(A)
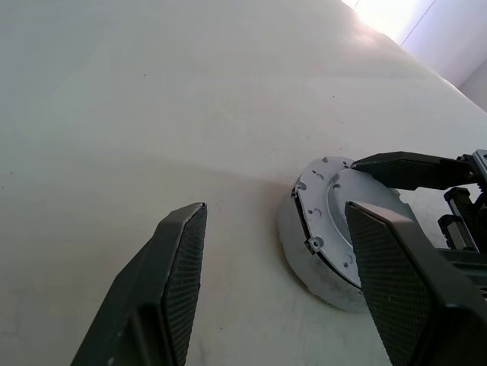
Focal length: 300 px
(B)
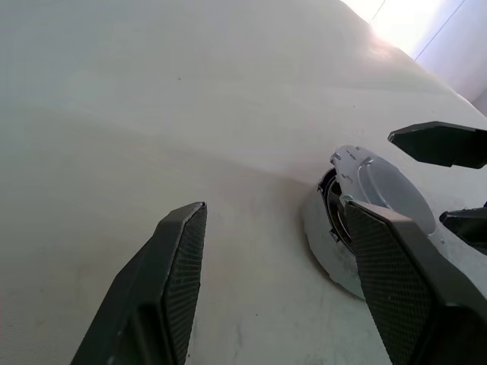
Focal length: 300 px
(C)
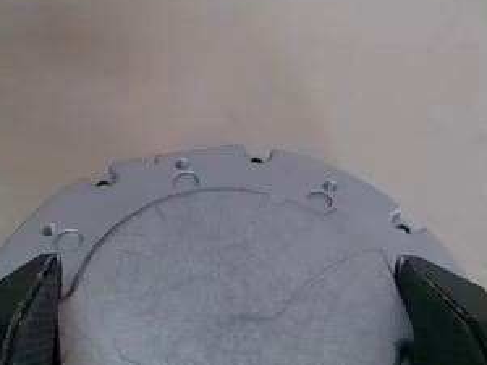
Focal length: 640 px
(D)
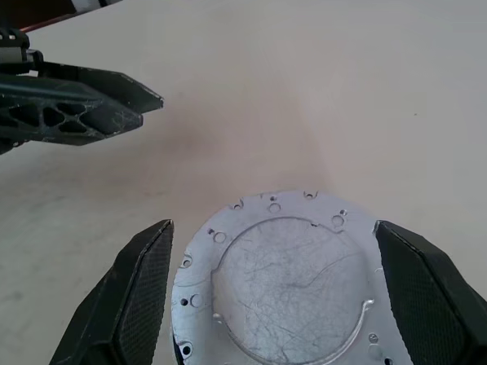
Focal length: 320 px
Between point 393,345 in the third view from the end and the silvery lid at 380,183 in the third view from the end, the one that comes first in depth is point 393,345 in the third view from the end.
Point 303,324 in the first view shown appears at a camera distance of 15.6 cm.
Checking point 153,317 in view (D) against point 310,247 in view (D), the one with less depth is point 153,317 in view (D).
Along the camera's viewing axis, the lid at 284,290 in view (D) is 10.9 cm out.
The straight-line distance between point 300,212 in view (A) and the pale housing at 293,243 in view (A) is 1.7 cm.
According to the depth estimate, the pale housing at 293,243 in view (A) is 16.0 cm from the camera.
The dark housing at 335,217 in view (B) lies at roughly 17.1 cm from the camera.
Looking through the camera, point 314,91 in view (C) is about 19.0 cm away.
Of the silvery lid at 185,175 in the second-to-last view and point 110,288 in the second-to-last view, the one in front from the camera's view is point 110,288 in the second-to-last view.
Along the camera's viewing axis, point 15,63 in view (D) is 14.5 cm out.
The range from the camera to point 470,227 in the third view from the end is 15.1 cm.
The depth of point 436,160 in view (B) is 19.4 cm.
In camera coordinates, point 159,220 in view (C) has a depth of 10.7 cm.
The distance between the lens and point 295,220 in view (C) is 11.0 cm.
